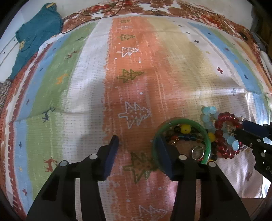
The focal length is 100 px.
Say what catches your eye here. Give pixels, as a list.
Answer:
- dark multicoloured bead bracelet [185, 131]
- green bangle [206, 137]
- small silver ring [198, 152]
- teal garment [37, 34]

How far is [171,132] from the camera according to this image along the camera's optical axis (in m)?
0.12

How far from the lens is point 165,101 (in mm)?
139

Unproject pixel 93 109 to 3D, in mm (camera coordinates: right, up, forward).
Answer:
(-60, 4, 134)

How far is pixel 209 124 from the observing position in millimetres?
122

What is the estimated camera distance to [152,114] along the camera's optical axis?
0.440ft

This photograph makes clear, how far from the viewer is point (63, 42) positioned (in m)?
0.24

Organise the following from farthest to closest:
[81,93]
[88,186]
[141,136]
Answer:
[81,93]
[141,136]
[88,186]

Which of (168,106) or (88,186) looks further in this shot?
(168,106)

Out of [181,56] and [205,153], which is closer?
[205,153]

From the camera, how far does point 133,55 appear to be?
0.18 metres

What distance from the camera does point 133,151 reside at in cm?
11.6

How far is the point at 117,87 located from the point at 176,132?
10.2 centimetres

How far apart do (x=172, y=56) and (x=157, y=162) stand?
184mm

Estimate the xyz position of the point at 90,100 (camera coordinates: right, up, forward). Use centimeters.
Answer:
(-6.8, 1.6, 13.9)

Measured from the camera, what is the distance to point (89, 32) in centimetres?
23.6

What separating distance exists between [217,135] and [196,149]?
0.04m

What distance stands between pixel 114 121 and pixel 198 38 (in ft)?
1.07
